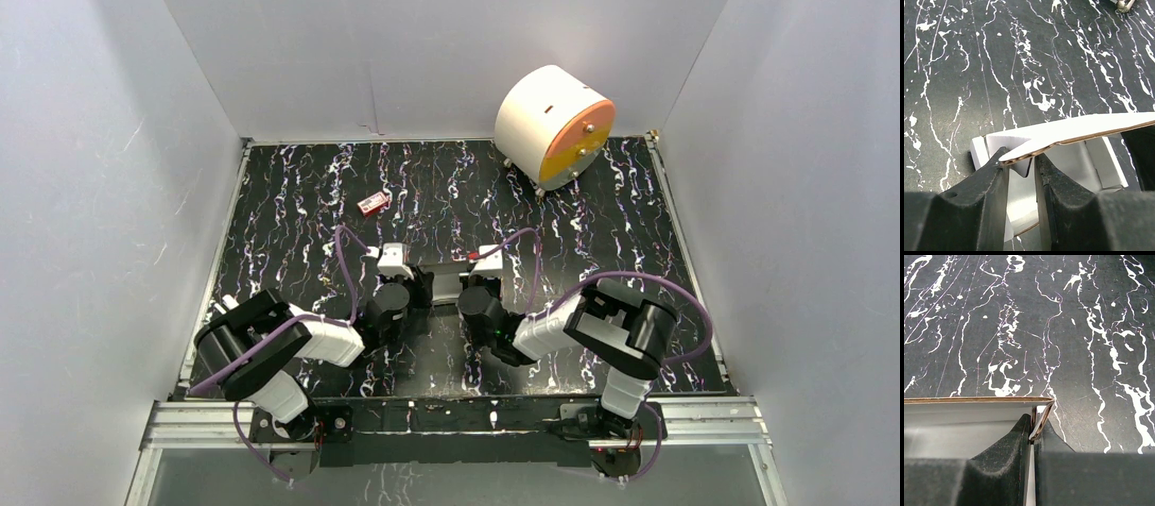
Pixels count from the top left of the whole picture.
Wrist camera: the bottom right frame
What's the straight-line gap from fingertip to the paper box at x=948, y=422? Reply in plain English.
Measured from the fingertips, the paper box at x=948, y=422 is 9.0cm away.

